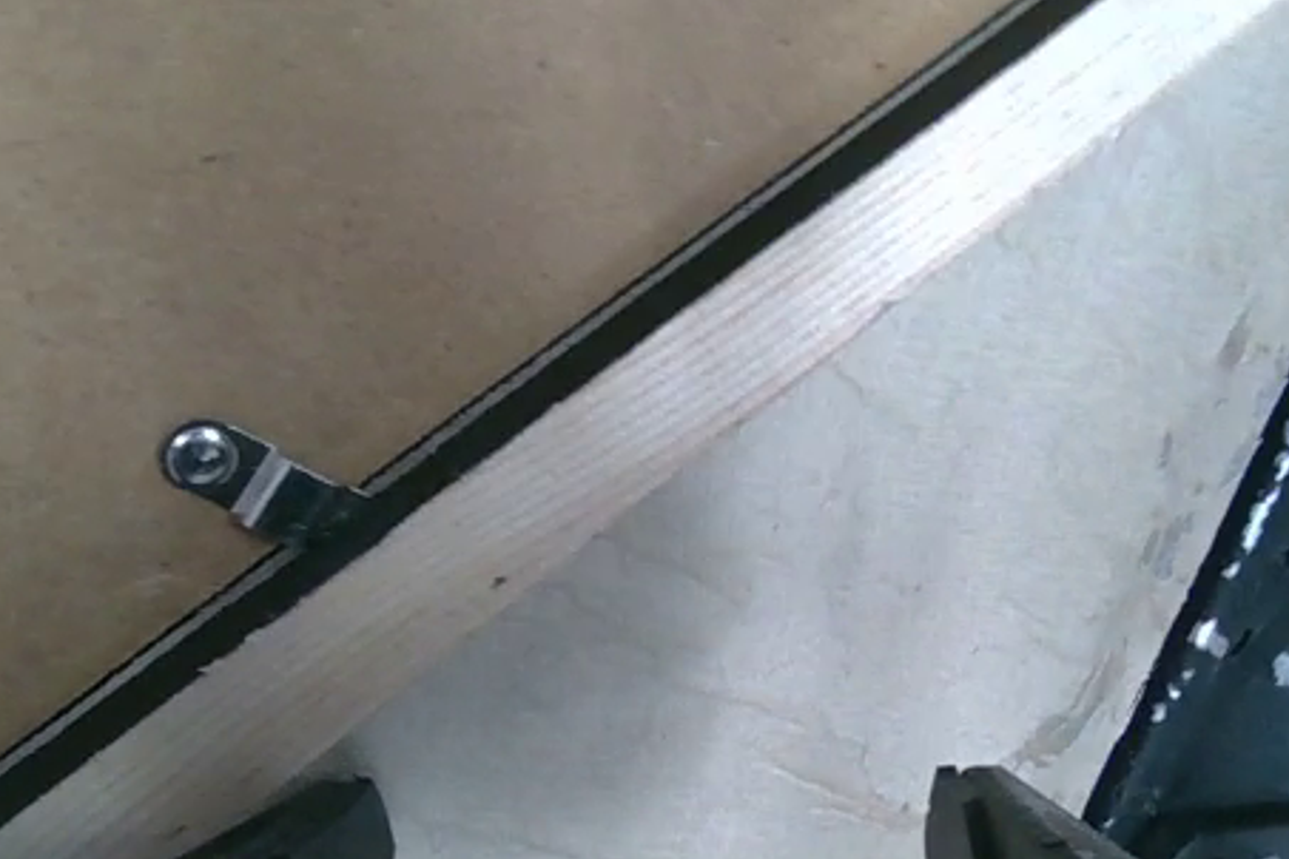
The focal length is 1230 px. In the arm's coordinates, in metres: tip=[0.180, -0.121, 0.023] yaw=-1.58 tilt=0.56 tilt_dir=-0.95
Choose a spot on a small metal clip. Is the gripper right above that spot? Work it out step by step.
Small metal clip: at (223, 465)
Where the gripper would land: (598, 714)
Gap right in the image ~ -0.040 m
Gap up in the image ~ 0.048 m
Image right, in the arm's axes = (cos(yaw), sin(yaw)) = (cos(-1.58), sin(-1.58)) = (-0.009, -1.000)
Image up, in the arm's axes = (-sin(yaw), cos(yaw)) = (1.000, -0.009)
Move = gap right * image right + gap up * image up = -0.040 * (-0.009, -1.000) + 0.048 * (1.000, -0.009) = (0.048, 0.040) m
Goal = tip + move = (0.180, -0.121) + (0.048, 0.040) = (0.228, -0.081) m
Distance to move = sqrt(0.048**2 + 0.040**2) = 0.062 m
Lined up (within 0.02 m)? 0.062 >= 0.02, so no
